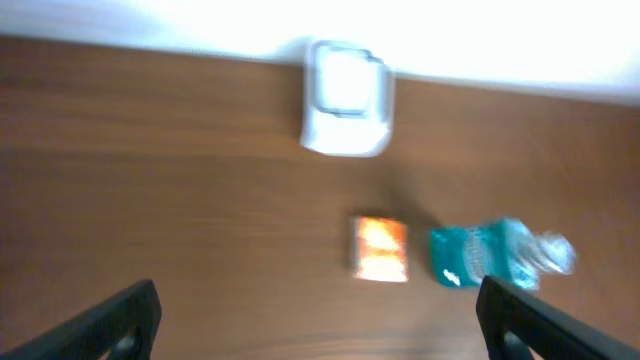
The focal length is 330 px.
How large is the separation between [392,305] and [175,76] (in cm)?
41.9

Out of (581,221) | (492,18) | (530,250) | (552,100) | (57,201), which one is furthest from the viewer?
(552,100)

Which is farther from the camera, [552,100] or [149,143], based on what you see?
[552,100]

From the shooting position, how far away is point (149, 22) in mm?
407

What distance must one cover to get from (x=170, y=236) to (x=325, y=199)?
196mm

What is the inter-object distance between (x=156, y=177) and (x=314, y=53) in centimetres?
24.7

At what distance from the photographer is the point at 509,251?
0.318m

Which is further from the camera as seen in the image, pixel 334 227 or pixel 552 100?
pixel 552 100

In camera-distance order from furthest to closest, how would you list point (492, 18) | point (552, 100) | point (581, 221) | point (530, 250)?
1. point (552, 100)
2. point (581, 221)
3. point (492, 18)
4. point (530, 250)

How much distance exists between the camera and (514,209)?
19.32 inches

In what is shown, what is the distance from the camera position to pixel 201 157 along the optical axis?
1.368 ft

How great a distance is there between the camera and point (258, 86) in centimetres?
46.0

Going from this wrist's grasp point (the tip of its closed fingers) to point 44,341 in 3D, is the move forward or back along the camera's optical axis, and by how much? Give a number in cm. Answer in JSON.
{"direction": "back", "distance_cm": 3.5}

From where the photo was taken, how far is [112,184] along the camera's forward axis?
1.268 ft

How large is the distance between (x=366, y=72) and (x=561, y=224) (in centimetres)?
38.9

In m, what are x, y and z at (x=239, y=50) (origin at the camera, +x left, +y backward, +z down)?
(0.118, -0.466, -0.188)

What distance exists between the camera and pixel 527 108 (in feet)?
1.809

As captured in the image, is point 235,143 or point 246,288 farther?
point 235,143

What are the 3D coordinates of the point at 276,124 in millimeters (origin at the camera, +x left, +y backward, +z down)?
(62, -450, -78)

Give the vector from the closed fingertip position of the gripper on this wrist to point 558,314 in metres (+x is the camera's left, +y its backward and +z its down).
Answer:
(-0.054, 0.024, -0.004)

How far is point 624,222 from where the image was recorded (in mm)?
527

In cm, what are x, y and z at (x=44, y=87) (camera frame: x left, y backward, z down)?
(34.5, -40.1, -11.6)

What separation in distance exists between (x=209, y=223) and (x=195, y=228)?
0.056 feet

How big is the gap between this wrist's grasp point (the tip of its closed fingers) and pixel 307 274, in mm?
320

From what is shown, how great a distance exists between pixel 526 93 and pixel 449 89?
0.498 feet

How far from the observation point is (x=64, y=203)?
37.1 centimetres

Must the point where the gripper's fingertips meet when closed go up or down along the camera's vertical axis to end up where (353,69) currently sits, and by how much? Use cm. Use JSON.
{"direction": "up", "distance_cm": 17.1}
